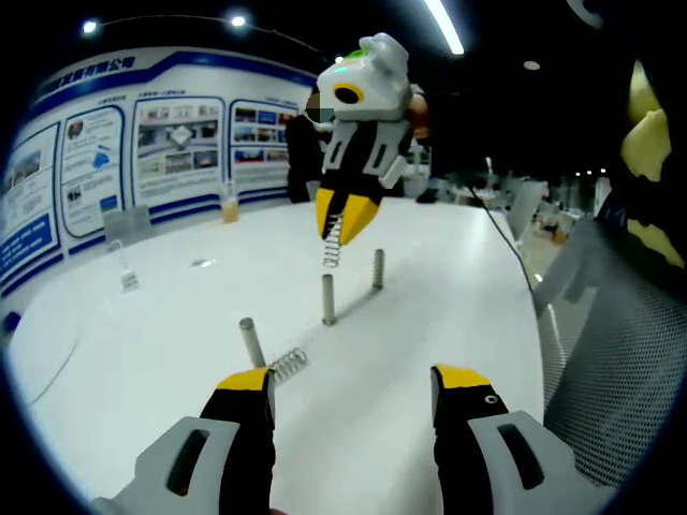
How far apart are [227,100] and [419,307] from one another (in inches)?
98.15

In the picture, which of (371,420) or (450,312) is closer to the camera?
(371,420)

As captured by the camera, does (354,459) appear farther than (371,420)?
No

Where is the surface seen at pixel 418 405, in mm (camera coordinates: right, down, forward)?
(54, 110, 146)

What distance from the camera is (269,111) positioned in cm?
203.4

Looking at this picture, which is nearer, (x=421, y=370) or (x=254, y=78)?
(x=421, y=370)

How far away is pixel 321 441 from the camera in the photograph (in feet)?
0.390

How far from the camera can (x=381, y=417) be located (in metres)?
0.138

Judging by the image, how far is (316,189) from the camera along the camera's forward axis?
1432 millimetres

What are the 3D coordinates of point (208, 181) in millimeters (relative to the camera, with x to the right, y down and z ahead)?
(-1326, -774, 1762)

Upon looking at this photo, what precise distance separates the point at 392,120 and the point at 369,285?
0.750 feet

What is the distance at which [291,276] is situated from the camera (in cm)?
36.6

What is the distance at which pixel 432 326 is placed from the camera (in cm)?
24.1

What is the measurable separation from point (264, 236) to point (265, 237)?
0.49 inches

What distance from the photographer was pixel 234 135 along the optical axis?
181.6 centimetres

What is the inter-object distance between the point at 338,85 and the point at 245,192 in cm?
233.1

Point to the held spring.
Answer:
(334, 240)

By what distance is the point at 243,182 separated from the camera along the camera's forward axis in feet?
6.818
